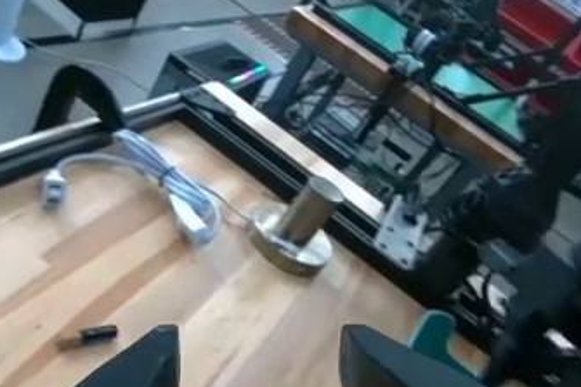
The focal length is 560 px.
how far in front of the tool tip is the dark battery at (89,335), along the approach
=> About 24.3 cm
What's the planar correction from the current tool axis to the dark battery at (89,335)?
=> 9.8 cm left; 12.6 cm down
